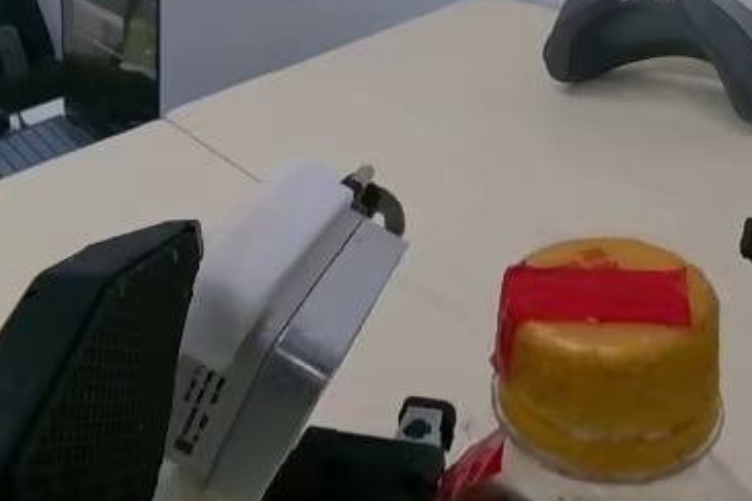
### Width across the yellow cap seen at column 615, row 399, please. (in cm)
around 3 centimetres

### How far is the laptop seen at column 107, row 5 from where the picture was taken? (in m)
around 0.90 metres

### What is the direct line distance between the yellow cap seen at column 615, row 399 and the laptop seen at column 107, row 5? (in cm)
around 90 centimetres

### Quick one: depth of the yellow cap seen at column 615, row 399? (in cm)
around 9 centimetres

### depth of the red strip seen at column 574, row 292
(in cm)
around 10 centimetres

